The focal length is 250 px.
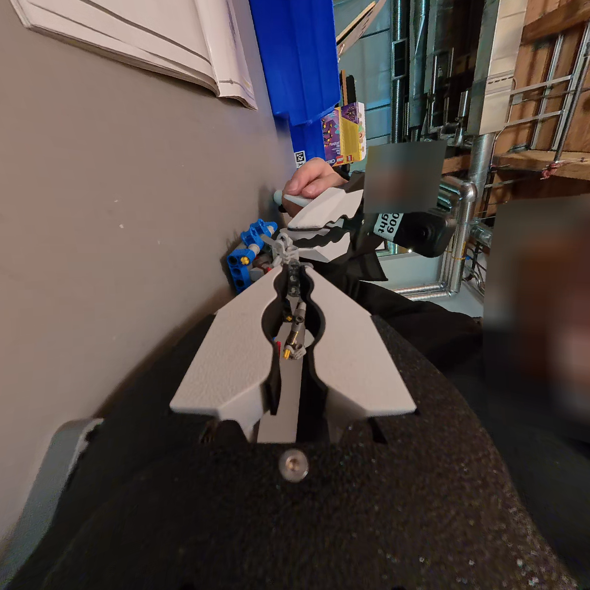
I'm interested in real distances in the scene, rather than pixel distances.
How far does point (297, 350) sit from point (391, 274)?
172.83 inches

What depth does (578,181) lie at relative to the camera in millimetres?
2679

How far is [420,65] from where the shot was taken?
485.4cm

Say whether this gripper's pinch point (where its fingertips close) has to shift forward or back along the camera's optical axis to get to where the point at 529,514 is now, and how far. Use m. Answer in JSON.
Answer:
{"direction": "forward", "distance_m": 0.064}

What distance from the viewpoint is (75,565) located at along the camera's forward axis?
0.126ft

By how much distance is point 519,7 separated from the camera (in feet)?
7.84

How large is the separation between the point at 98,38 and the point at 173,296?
87mm

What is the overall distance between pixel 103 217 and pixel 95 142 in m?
0.02

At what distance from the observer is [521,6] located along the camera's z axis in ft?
7.83

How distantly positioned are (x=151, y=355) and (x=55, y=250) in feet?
0.14

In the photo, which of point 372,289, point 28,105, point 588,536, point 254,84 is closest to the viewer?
point 28,105

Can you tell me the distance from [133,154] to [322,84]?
0.37 meters

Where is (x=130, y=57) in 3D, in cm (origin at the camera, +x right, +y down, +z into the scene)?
(-6.1, -8.8, 9.2)

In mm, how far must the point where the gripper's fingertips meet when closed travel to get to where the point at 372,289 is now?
382

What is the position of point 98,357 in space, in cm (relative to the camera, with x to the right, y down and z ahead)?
(-5.6, 1.8, 7.0)

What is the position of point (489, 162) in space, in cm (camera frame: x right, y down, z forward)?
(250.4, -169.9, 317.9)

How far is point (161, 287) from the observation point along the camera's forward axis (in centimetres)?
9.9

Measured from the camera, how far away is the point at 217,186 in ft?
0.53

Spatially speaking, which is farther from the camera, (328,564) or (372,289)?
(372,289)

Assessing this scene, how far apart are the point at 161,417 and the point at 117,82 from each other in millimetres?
115

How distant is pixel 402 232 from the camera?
277 mm

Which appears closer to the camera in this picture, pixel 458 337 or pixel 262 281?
pixel 262 281

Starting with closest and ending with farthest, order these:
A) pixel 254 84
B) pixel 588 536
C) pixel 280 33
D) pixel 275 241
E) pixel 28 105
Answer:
pixel 28 105 < pixel 275 241 < pixel 588 536 < pixel 254 84 < pixel 280 33

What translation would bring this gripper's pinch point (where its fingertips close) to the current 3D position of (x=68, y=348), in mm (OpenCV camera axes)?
(-58, 28, -89)

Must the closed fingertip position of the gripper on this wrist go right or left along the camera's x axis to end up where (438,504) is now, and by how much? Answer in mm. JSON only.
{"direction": "right", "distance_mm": 26}

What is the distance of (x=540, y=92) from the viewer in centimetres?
296.4

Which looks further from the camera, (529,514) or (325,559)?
(529,514)
